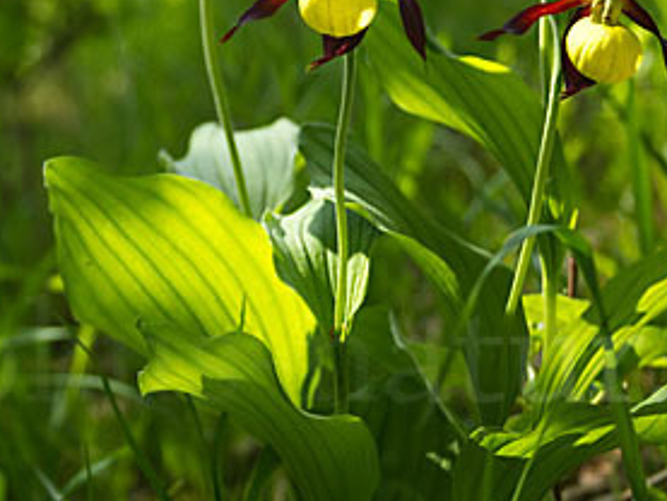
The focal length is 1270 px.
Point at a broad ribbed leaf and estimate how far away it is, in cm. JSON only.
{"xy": [444, 273], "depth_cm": 55.9}
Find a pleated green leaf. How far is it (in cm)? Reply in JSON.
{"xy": [172, 263], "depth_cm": 56.7}
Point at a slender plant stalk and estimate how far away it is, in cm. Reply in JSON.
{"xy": [340, 311], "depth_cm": 55.6}
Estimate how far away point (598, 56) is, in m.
0.493
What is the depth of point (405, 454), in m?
0.615
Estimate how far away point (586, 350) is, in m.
0.538
